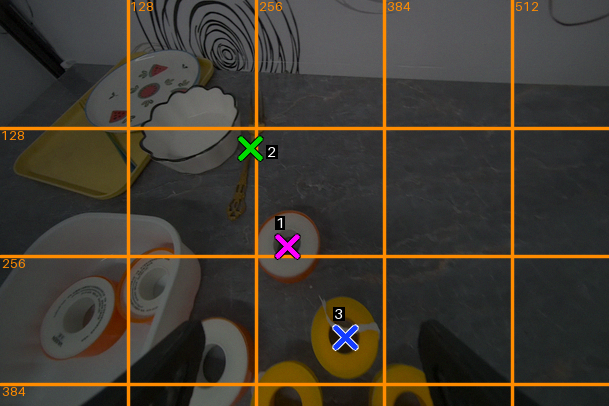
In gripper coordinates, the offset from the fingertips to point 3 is 3 cm right, 12 cm down and 8 cm forward.
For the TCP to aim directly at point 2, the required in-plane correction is 9 cm left and 0 cm up.
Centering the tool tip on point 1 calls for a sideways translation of 3 cm left.
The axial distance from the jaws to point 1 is 16 cm.
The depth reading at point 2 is 34 cm.
